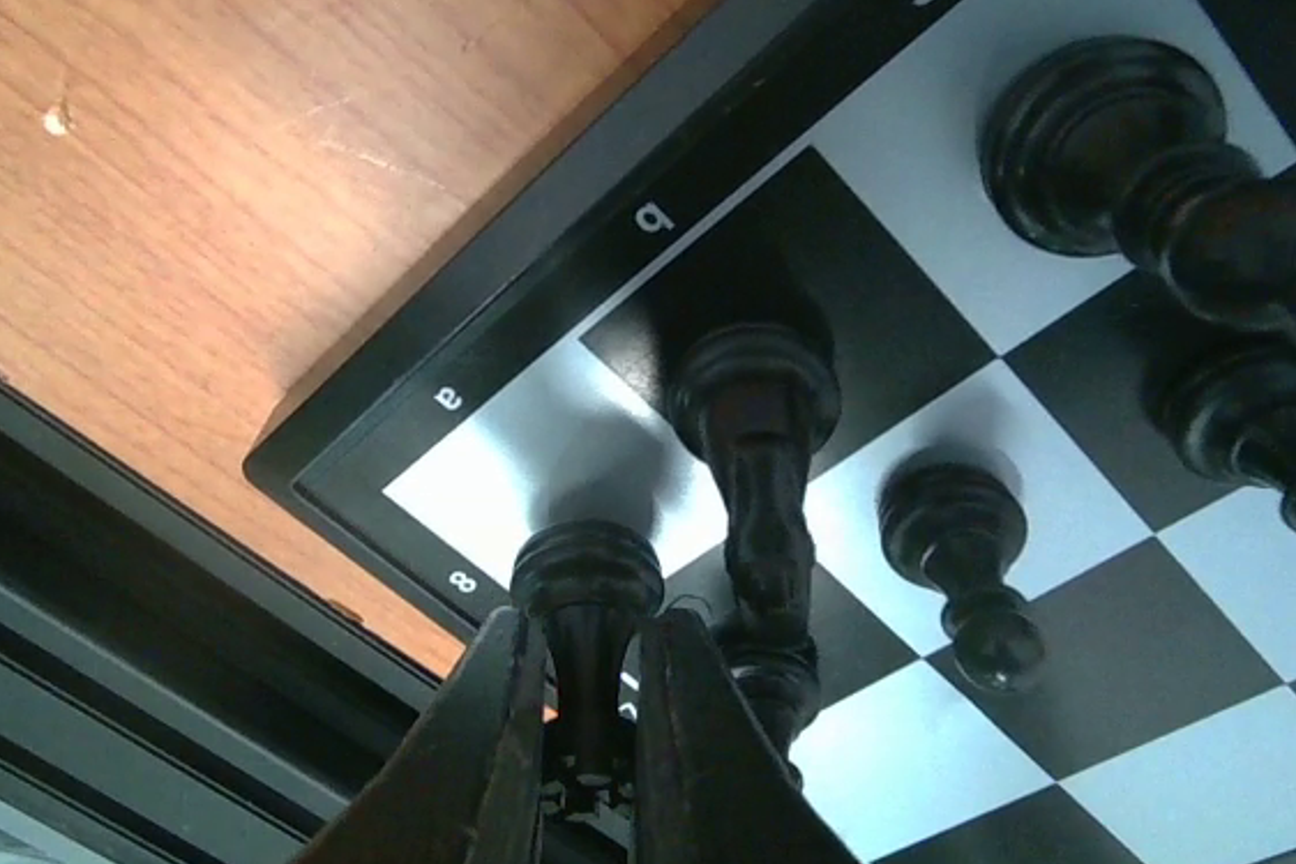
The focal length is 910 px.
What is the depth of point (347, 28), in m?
0.100
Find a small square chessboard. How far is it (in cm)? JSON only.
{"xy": [1163, 761], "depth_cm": 12.0}
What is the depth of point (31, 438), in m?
0.162
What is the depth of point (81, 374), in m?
0.126
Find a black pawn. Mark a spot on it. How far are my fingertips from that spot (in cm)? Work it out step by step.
Where the fingertips would meet: at (596, 659), depth ≈ 9.5 cm
Black pawn: at (951, 524), depth ≈ 9.7 cm
Forward = object depth − fingertip depth = 9.7 − 9.5 = 0.2 cm
Right of the fingertips ≈ 3.8 cm
Down from the fingertips ≈ -1.4 cm
Total distance = √(forward² + right² + down²) = √(0.2² + 3.8² + (-1.4)²) = 4.1 cm
